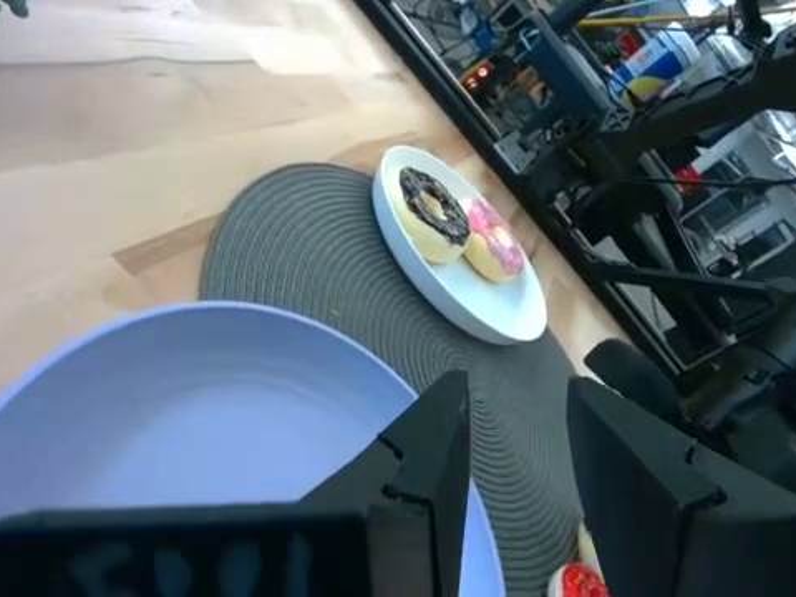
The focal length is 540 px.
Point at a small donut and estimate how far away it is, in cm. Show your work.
Location: (430, 213)
Edge pixels: (401, 169), (457, 256)
Span in pixels = √((457 − 401)² + (256 − 169)²) = 103 px
Physical span ≈ 8.0 cm
Distance = focal length × physical span / span in pixels = 540 × 8.0 / 103 = 41.9 cm
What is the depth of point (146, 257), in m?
0.214
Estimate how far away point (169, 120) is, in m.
0.267
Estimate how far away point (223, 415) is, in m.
0.194
